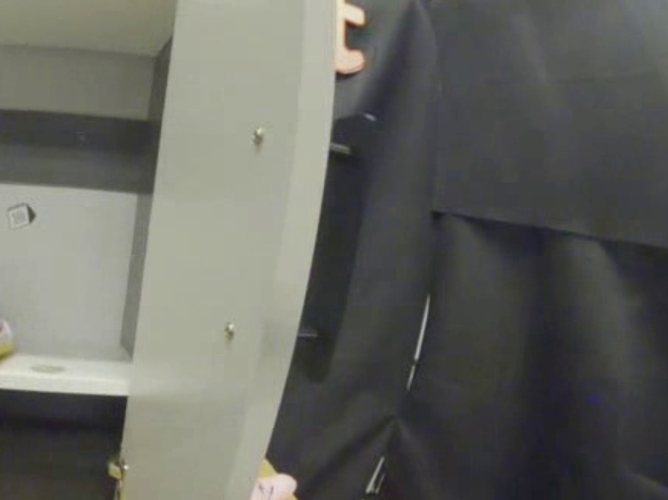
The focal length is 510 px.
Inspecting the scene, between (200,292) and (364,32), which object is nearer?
(200,292)

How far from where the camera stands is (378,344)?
1.197m

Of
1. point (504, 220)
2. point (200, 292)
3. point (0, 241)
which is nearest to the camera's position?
point (200, 292)

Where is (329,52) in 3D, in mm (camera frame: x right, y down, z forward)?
(6, -92, 192)

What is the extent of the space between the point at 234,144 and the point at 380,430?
1.176 meters

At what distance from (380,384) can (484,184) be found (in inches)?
23.74

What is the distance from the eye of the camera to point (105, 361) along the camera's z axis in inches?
20.04

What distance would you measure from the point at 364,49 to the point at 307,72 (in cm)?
103.7

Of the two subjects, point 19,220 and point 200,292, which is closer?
point 200,292

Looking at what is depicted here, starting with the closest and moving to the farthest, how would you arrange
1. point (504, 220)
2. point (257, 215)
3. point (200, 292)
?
point (257, 215), point (200, 292), point (504, 220)

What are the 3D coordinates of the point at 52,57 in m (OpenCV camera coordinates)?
(-0.351, -0.327, 0.561)

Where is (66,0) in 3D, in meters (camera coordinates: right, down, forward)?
(-0.233, -0.310, 0.398)

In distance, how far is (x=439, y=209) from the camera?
1187 mm

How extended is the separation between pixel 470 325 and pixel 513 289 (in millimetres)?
149

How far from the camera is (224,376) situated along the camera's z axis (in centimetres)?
22.5

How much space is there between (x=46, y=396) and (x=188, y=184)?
53.7 centimetres

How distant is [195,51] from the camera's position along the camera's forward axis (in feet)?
1.080

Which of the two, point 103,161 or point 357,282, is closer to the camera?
point 103,161

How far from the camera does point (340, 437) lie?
120.6cm

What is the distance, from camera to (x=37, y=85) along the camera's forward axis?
21.85 inches

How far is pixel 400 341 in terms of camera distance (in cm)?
121.6

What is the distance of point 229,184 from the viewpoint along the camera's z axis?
25.0 centimetres

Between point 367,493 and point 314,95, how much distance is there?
1385 millimetres
